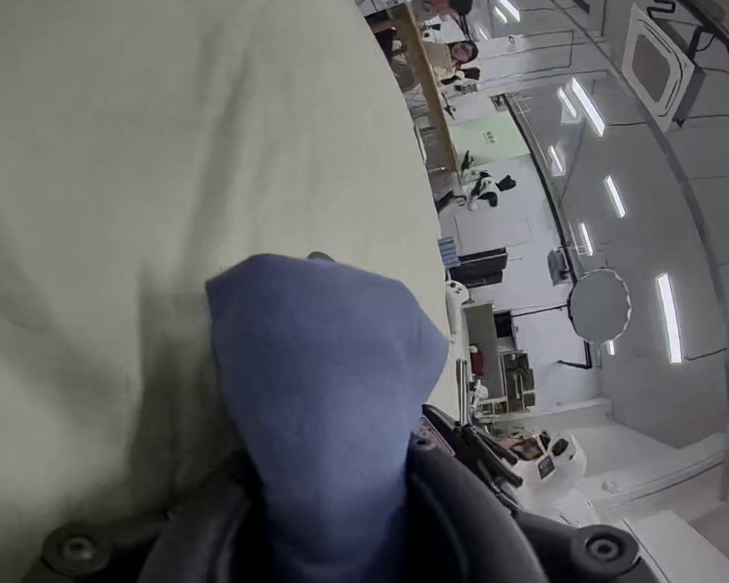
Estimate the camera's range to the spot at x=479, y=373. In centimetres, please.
338 centimetres
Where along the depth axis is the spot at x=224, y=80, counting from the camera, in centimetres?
10 centimetres
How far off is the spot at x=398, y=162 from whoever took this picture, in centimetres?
49 centimetres
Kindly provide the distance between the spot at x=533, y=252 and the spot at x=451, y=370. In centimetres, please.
805 centimetres
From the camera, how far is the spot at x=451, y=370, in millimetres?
617 millimetres
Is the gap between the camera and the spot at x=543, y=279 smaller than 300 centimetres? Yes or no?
no
